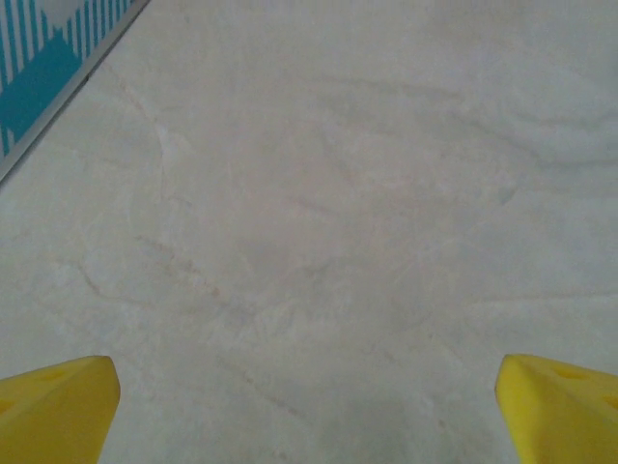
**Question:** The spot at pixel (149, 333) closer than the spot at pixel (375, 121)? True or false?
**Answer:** true

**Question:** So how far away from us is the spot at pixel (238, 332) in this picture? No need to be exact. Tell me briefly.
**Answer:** 156 mm from the camera.

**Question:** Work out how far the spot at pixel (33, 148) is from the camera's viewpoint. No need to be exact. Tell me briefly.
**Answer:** Close to 226 mm.

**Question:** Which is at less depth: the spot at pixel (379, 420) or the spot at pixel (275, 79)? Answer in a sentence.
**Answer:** The spot at pixel (379, 420) is nearer.

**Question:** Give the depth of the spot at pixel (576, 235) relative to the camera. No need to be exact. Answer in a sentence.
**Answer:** I'd estimate 156 mm.

